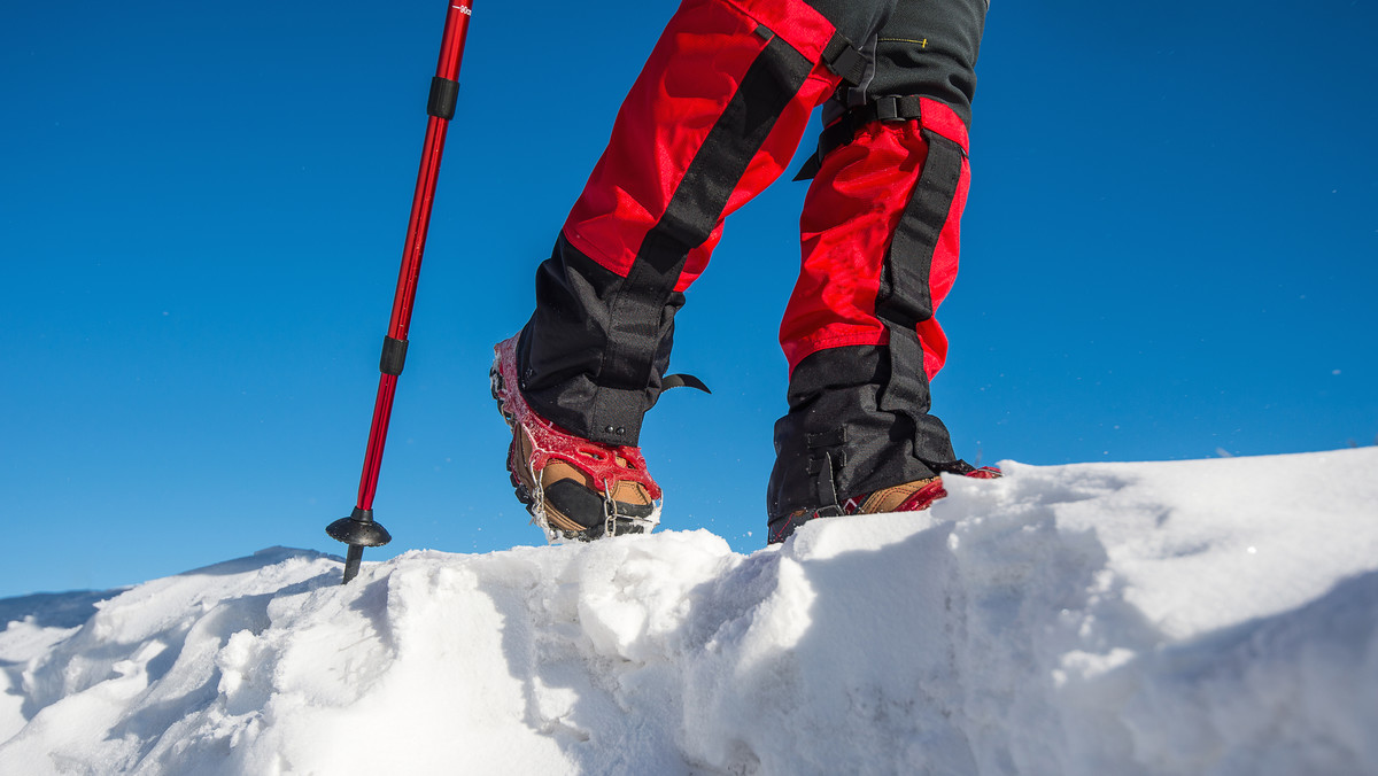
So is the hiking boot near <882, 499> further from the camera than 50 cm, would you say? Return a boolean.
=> true
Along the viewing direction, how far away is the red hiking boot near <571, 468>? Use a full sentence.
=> Along the camera's viewing axis, the red hiking boot near <571, 468> is 93.8 cm out.
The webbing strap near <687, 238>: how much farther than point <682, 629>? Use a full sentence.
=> Relative to point <682, 629>, the webbing strap near <687, 238> is further back by 29.7 cm.
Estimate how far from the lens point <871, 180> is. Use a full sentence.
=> The image puts point <871, 180> at a depth of 91.0 cm.
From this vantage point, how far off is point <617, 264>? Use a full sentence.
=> From the lens, point <617, 264> is about 87.4 cm away.
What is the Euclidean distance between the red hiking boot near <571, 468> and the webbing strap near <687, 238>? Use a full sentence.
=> Taking depth into account, the red hiking boot near <571, 468> and the webbing strap near <687, 238> are 27.3 cm apart.
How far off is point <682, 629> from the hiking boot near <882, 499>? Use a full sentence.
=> A string stretched from the hiking boot near <882, 499> to point <682, 629> would measure 29.4 cm.
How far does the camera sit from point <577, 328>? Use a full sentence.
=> The range from the camera to point <577, 328> is 90.1 cm.
